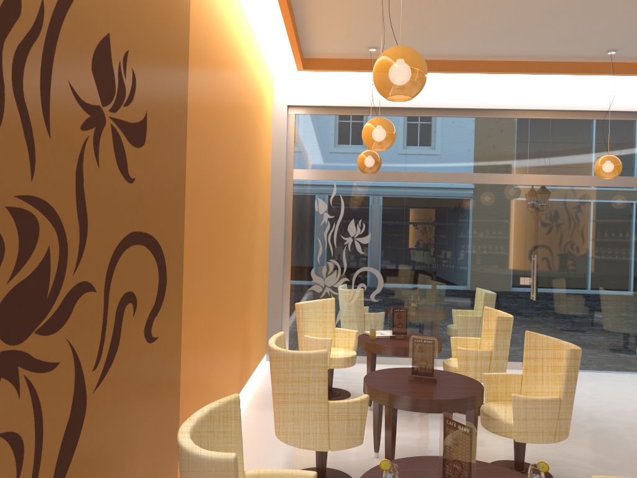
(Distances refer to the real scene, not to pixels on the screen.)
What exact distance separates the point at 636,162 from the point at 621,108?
74 cm

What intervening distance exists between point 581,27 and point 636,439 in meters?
4.10

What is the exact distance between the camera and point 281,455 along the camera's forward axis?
4.34 metres

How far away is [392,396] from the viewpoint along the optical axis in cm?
374

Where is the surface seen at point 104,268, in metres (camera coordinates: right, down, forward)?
(-0.92, 0.13, 2.36)

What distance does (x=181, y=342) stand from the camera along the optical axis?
3.53 metres

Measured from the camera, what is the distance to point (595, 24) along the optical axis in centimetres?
571

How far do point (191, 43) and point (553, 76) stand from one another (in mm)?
5308

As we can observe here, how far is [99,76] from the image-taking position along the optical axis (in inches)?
89.1

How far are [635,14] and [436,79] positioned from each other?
98.9 inches

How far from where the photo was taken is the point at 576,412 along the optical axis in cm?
566

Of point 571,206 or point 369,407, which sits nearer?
point 369,407

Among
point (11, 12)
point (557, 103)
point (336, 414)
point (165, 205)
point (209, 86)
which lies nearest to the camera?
point (11, 12)

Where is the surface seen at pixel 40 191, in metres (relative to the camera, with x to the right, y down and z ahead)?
(-0.93, -0.16, 1.85)

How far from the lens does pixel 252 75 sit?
589 cm

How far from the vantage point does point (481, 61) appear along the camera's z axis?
22.8 ft

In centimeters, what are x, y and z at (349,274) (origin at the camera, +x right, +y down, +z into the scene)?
(42, 48, 757)

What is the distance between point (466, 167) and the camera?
7.49 meters

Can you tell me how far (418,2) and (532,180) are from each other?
323cm

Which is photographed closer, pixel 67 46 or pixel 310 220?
pixel 67 46

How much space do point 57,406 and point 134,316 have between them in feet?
2.45

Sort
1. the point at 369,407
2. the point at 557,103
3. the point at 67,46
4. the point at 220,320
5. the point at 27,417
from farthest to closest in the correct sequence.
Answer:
the point at 557,103 → the point at 369,407 → the point at 220,320 → the point at 67,46 → the point at 27,417

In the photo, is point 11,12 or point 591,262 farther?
point 591,262
